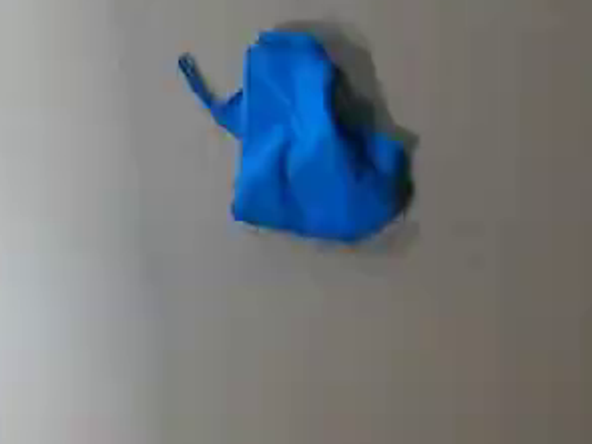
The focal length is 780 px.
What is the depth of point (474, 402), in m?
0.614
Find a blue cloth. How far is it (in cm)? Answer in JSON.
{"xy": [320, 177], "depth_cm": 55.0}
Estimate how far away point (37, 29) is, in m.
0.571
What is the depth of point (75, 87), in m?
0.578
